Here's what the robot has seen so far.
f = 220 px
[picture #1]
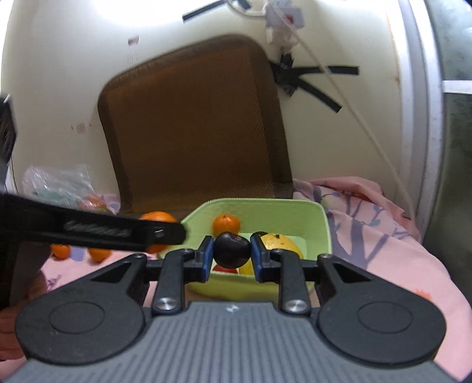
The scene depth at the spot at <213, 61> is 35.0cm.
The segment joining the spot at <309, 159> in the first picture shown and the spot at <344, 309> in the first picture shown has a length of 38.2cm.
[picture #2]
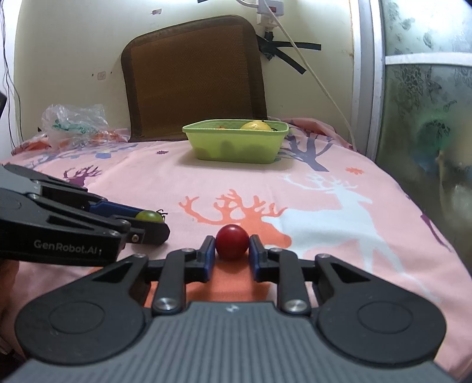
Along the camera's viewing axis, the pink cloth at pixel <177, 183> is 27.2cm out.
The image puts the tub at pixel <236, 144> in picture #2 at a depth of 32.4cm.
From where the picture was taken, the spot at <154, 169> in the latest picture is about 32.2cm away.
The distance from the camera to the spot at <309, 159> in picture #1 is 40.1cm.
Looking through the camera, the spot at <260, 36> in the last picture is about 46.6cm away.
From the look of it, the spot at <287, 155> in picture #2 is 37.4cm from the camera.
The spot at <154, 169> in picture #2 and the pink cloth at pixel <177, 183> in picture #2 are 7.4cm apart.
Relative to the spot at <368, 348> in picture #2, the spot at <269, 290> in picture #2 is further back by 9.4cm.
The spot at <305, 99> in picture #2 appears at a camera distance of 53.3cm.
